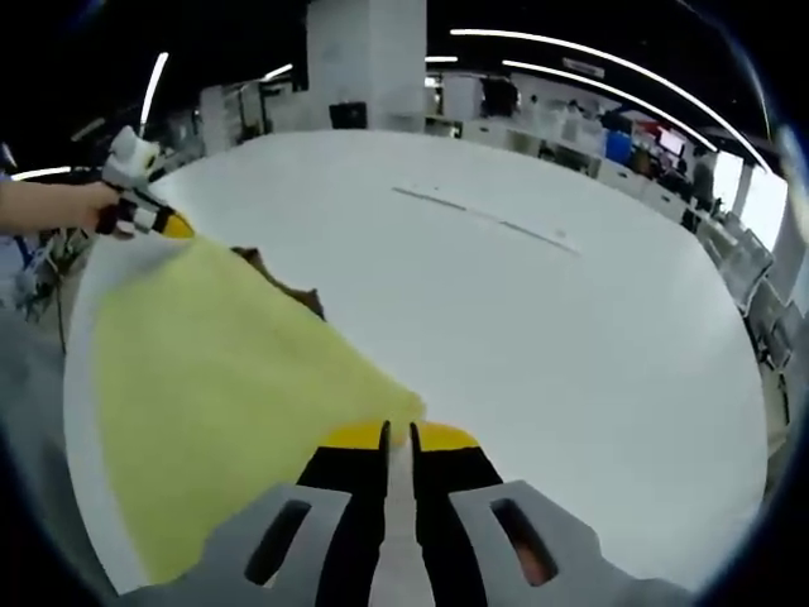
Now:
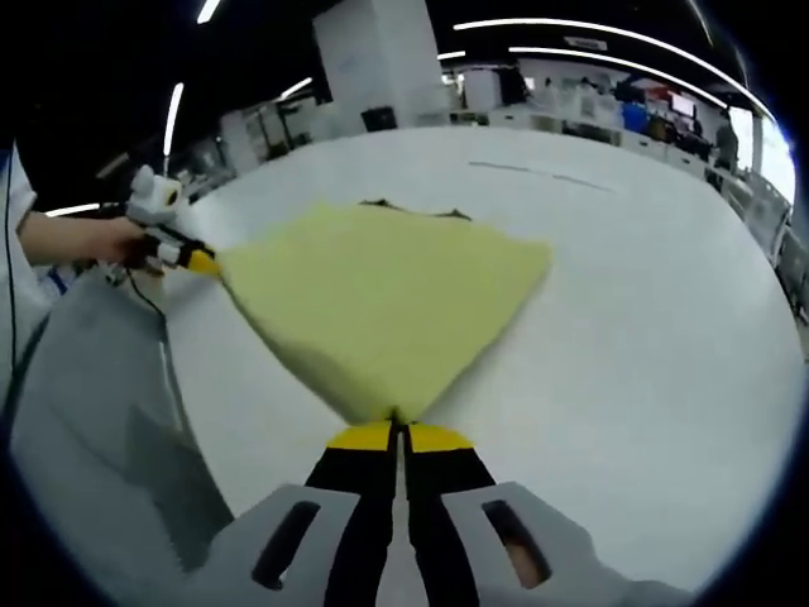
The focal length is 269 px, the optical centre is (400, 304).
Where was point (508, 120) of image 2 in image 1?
[483, 133]
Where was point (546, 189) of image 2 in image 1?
[477, 248]
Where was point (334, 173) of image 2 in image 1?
[252, 185]
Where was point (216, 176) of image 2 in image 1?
[183, 153]
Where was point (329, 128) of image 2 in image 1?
[301, 116]
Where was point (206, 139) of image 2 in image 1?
[184, 111]
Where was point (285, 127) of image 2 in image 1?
[262, 108]
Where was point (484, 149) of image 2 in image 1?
[427, 170]
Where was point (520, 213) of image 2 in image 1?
[411, 300]
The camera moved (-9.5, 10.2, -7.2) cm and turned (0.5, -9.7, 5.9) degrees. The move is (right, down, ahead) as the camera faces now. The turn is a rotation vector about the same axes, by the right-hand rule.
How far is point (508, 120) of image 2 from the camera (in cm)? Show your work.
Match in image 1: (483, 133)
Lens distortion: too large to triangulate
Depth by eye ≈ 175.3 cm
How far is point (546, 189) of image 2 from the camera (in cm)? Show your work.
Match in image 1: (477, 248)
Lens distortion: too large to triangulate
Depth by eye ≈ 32.4 cm
